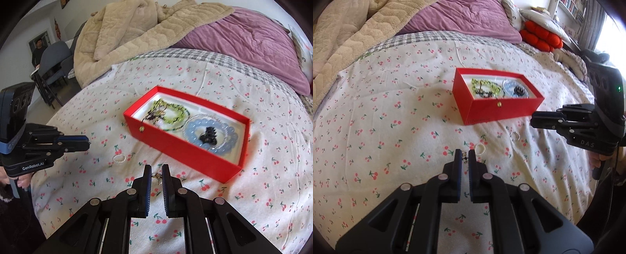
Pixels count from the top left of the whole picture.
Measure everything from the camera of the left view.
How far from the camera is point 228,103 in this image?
0.237 metres

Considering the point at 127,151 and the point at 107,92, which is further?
the point at 107,92

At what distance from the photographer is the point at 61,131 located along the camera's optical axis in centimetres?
28.2

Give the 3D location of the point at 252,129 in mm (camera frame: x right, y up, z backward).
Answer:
(187, 15, -179)

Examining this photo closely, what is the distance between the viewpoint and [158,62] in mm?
350

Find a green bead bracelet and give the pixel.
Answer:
(172, 114)

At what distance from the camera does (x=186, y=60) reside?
313 mm

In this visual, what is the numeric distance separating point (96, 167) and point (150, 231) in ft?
0.442

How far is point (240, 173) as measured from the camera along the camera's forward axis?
0.465 ft

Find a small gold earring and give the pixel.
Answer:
(157,176)

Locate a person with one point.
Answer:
[39, 52]

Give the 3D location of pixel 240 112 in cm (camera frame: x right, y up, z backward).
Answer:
(18.0, 5.4, -21.1)

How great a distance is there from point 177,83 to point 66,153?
0.331 meters

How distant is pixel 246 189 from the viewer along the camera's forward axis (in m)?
0.124

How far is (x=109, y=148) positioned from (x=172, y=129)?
119 mm

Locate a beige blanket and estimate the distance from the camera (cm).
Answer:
(121, 37), 50.8 cm

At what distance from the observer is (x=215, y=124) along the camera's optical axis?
6.41 inches

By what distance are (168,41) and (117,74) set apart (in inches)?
11.28

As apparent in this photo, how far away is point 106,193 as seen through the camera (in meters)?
0.159

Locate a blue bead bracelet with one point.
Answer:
(192, 130)

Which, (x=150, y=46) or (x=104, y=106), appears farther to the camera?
(x=150, y=46)

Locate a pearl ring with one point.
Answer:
[119,158]

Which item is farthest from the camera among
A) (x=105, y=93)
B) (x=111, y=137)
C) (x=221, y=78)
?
(x=105, y=93)
